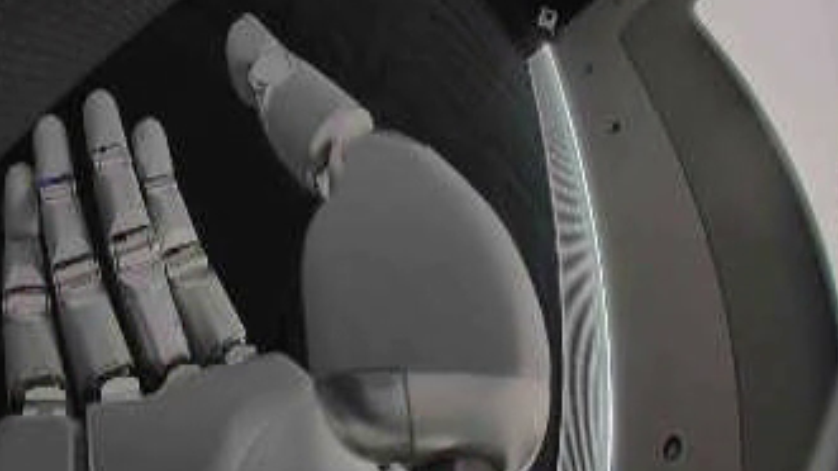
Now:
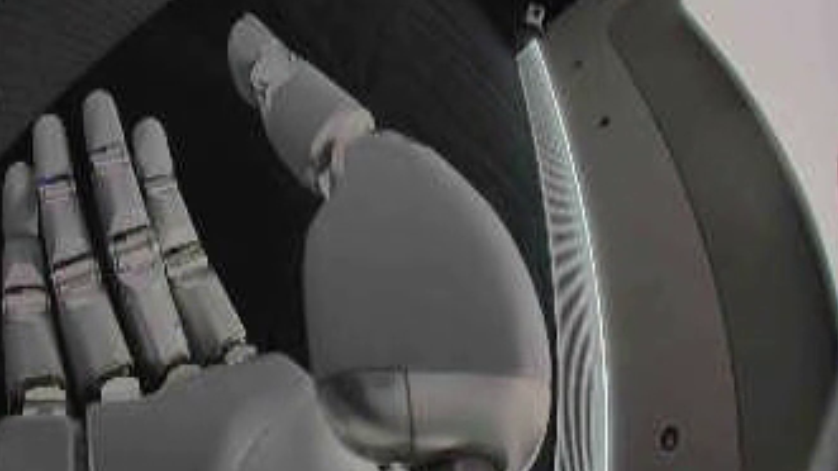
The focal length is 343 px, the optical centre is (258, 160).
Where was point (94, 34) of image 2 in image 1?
[119, 17]
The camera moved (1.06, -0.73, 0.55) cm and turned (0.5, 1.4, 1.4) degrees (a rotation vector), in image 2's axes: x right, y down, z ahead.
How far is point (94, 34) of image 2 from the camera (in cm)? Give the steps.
Match in image 1: (119, 17)
Lens distortion: too large to triangulate
Depth by eye ~ 26.7 cm
